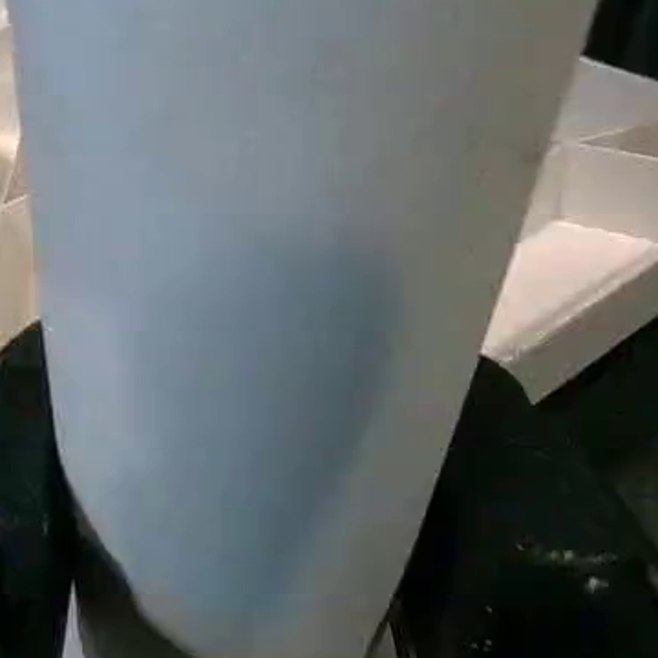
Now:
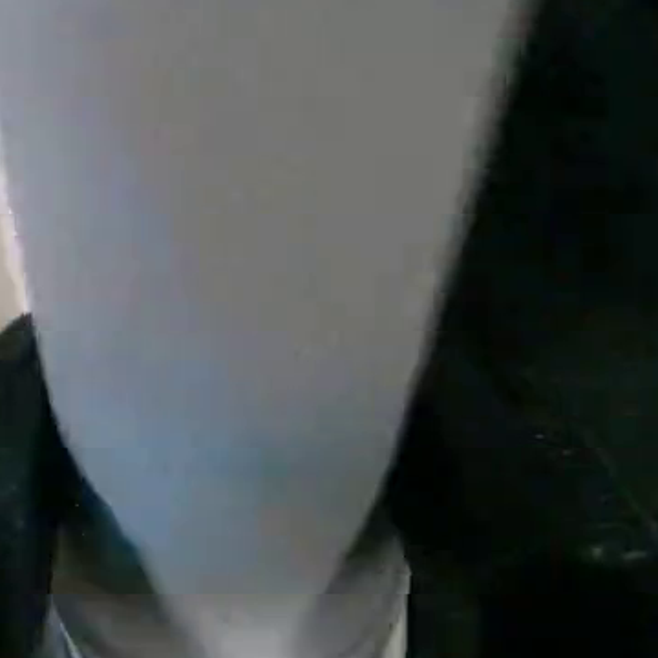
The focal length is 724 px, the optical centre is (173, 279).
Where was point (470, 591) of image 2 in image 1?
on the gripper
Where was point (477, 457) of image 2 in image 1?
on the gripper
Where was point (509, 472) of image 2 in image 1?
on the gripper
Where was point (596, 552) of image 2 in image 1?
on the gripper
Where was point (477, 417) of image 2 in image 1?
on the gripper
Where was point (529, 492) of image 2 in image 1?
on the gripper
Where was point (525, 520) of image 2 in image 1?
on the gripper
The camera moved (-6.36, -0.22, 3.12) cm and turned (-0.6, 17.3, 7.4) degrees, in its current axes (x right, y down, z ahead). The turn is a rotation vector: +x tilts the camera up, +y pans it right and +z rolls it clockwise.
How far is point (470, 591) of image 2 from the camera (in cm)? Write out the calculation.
In image 1: it moves with the camera, so can't triangulate
Estimated depth ≈ 6.3 cm
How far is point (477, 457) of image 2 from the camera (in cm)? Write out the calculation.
In image 1: it moves with the camera, so can't triangulate
Estimated depth ≈ 6.6 cm
